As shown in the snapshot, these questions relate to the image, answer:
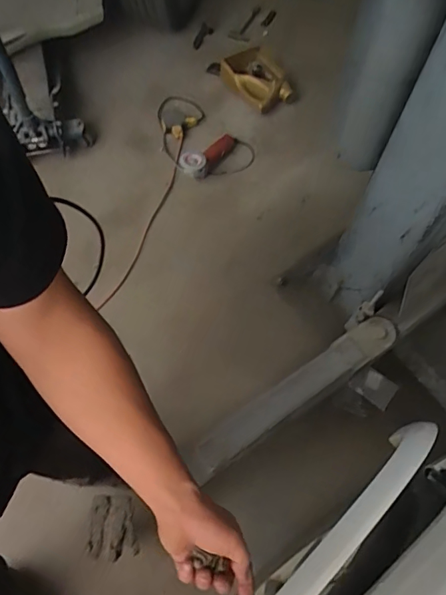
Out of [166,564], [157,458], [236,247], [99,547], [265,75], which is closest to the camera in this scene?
[157,458]

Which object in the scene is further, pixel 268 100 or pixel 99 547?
pixel 268 100

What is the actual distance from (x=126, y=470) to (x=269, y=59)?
2.002m

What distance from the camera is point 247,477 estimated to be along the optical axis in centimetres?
122.9

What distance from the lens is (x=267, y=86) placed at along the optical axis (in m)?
1.864

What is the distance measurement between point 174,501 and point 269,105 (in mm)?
1705

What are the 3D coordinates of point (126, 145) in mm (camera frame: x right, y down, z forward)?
(-391, -619, 1885)

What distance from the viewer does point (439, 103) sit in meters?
0.891

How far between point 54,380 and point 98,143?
1682 mm

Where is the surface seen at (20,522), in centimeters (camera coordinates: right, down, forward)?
(-55.2, 61.4, 126.6)

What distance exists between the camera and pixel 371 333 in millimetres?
1252

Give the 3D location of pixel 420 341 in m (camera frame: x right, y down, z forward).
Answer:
(0.588, 0.130, 1.379)

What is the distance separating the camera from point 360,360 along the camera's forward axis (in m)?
1.227

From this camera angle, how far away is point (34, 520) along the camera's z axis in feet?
4.175

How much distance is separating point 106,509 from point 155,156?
1.307 m

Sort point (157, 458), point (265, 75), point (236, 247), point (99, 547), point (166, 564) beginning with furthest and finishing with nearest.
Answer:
point (265, 75)
point (236, 247)
point (166, 564)
point (99, 547)
point (157, 458)

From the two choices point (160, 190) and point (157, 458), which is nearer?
point (157, 458)

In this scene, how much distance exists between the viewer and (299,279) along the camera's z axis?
1.541 meters

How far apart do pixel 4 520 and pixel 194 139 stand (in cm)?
142.7

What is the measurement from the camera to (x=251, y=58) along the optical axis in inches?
76.26

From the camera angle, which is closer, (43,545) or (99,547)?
(99,547)

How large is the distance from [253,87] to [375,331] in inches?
45.79

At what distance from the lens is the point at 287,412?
1.272m
